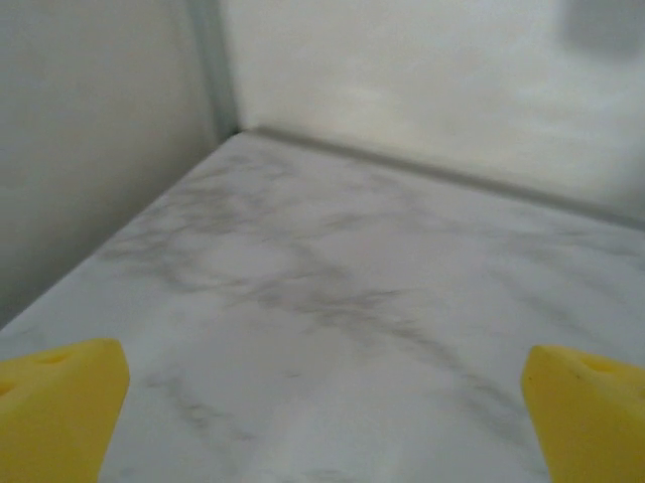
**So how far is the point at (334, 136) from the point at (329, 105) in meters?**
0.043 m

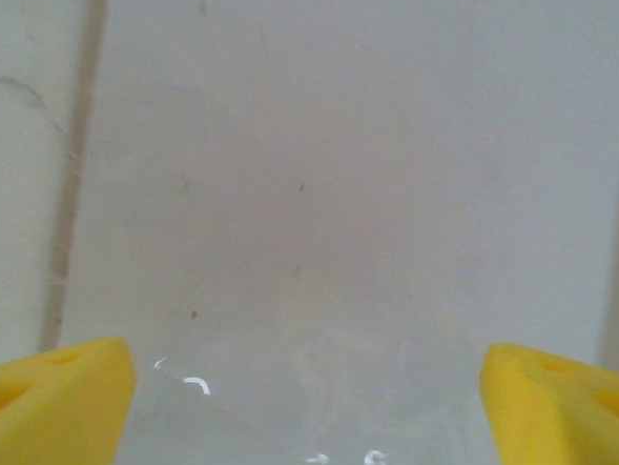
**So how far is the point at (2, 379) from the point at (398, 464) in meters?**
0.137 m

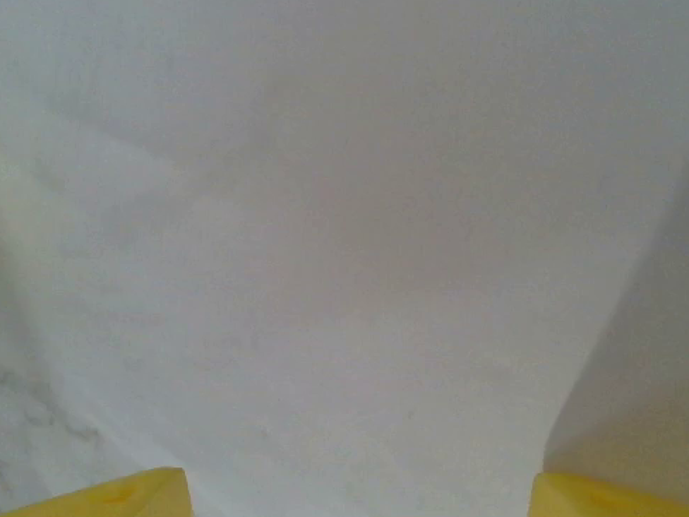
**So how far is the point at (164, 120) from the point at (459, 308) in meters?**
0.070 m

